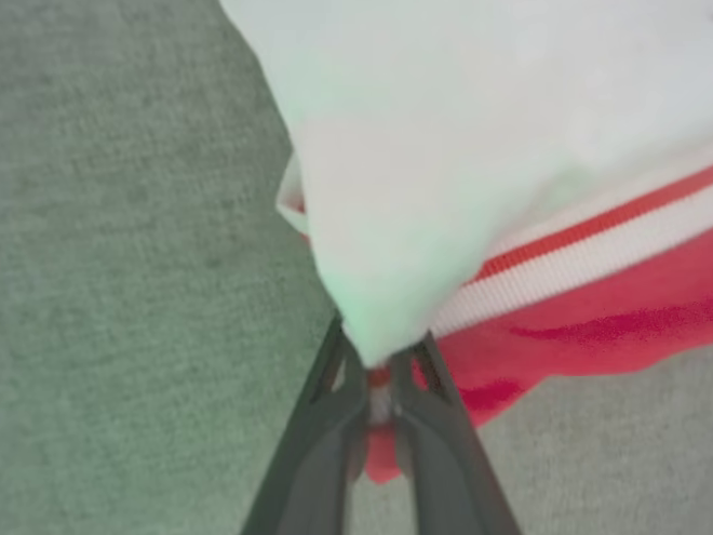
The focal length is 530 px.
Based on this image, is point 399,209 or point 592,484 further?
point 592,484

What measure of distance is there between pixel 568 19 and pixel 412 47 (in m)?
0.03

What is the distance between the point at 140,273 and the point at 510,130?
0.244 ft

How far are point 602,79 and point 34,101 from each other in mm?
100

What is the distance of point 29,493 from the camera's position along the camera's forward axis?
0.12 metres

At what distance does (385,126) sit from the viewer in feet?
0.29

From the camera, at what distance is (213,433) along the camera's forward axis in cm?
12.1

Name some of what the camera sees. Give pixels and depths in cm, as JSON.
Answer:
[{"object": "white sleeve", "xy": [520, 63], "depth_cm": 8.9}]

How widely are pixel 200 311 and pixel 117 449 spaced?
0.04 metres

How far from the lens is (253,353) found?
0.11 meters

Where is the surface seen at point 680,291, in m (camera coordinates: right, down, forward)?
(0.074, 0.006, 0.116)

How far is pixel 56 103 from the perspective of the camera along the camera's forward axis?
0.302 ft

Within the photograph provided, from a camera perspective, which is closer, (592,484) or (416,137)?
(416,137)

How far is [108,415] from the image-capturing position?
0.380ft

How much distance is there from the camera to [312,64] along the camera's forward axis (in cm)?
8.6

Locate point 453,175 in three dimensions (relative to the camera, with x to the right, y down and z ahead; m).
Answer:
(0.017, -0.016, 0.093)

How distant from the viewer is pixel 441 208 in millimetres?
94
